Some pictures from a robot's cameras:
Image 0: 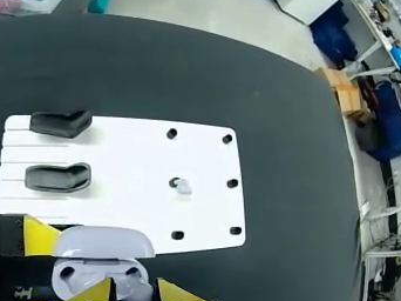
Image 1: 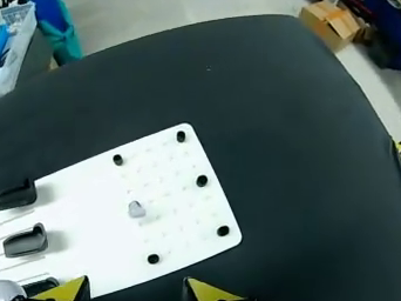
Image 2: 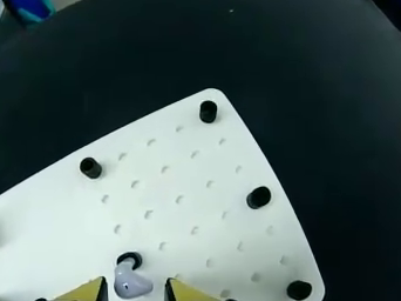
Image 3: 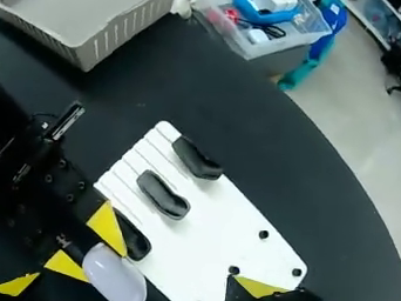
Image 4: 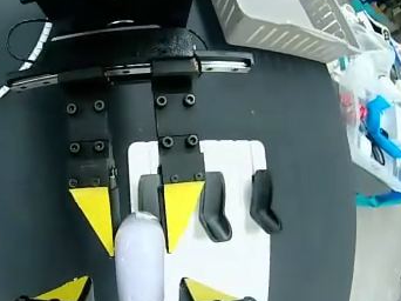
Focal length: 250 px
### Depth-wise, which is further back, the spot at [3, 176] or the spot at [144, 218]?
spot at [3, 176]

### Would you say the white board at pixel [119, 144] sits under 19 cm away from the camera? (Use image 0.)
no

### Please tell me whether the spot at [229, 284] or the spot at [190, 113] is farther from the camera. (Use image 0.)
spot at [190, 113]

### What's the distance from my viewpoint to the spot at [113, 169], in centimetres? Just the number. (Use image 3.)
29

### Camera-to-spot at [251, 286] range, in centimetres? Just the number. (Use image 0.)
30

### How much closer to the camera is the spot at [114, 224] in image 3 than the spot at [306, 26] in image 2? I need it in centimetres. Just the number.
8

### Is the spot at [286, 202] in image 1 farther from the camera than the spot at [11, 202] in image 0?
yes

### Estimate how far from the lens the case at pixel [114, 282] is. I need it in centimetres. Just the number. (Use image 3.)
13

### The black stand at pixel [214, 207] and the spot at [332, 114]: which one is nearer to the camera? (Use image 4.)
black stand at pixel [214, 207]

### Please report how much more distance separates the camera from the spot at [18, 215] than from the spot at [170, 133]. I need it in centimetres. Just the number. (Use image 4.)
8

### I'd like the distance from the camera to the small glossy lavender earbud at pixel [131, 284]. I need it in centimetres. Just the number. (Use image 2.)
9

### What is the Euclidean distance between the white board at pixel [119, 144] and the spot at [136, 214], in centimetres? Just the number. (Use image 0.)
8

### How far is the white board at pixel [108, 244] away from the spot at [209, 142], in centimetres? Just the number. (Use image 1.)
17

